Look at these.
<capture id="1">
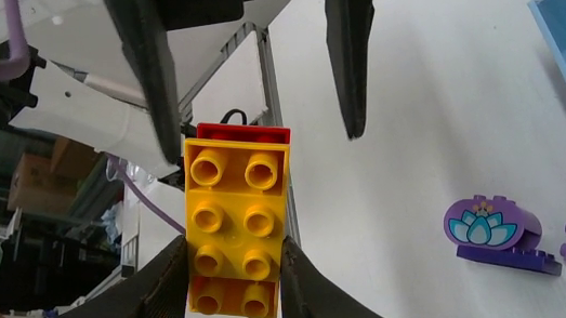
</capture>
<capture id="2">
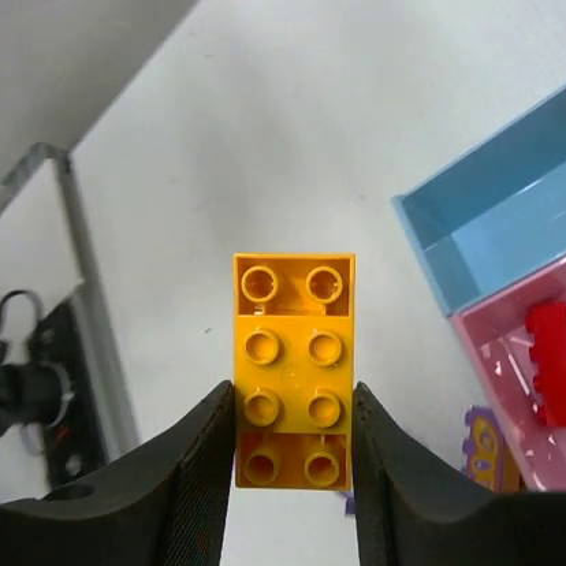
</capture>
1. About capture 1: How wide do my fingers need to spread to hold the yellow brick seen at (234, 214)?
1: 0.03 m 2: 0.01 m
1
